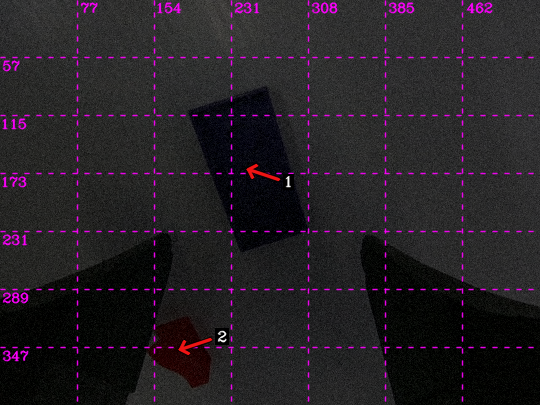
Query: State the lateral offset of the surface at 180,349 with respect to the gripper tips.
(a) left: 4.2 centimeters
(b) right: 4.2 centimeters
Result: (a)
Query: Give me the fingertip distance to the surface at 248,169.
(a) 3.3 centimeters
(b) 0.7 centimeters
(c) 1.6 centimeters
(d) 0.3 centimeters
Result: (a)
